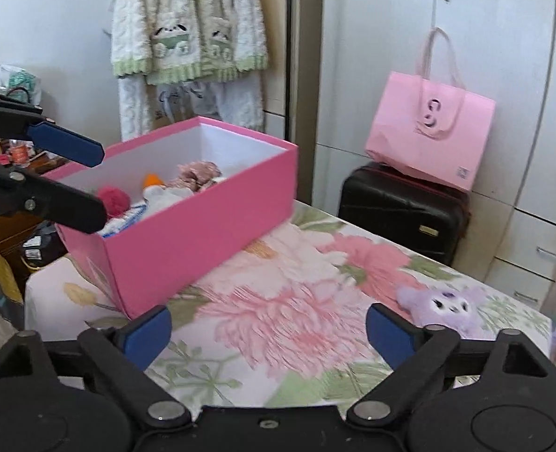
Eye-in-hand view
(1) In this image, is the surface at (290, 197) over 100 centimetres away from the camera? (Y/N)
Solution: N
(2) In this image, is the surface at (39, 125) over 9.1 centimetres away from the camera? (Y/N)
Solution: Y
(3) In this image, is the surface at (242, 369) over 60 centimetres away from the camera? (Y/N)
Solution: N
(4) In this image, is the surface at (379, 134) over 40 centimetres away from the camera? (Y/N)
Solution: Y
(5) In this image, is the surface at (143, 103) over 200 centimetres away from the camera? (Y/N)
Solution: N
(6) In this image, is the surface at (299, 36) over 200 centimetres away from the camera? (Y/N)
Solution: N
